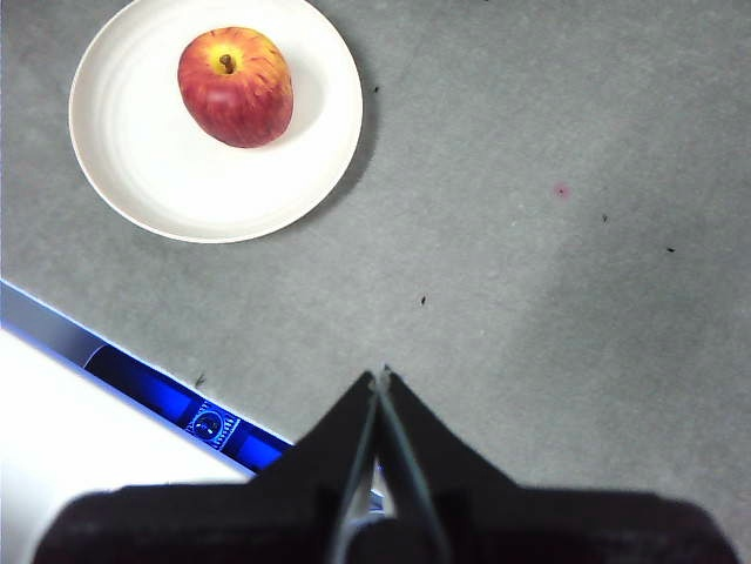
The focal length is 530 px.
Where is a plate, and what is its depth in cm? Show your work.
Position in the image: (189, 187)
Endpoints: (69, 121), (360, 121)
Apparent span = 360 - 69 = 291 px
True span: about 19.9 cm
Distance = focal length * true span / apparent span = 530 * 19.9 / 291 = 36.2 cm
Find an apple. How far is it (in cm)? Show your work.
Position in the image: (232, 73)
Endpoints: (184, 98), (289, 77)
Apparent span = sqrt((289 - 184)^2 + (98 - 77)^2) = 107 px
True span: about 6.7 cm
Distance = focal length * true span / apparent span = 530 * 6.7 / 107 = 33.2 cm
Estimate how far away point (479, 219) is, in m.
0.389
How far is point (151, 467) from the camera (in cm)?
35.9
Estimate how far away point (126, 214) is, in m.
0.357
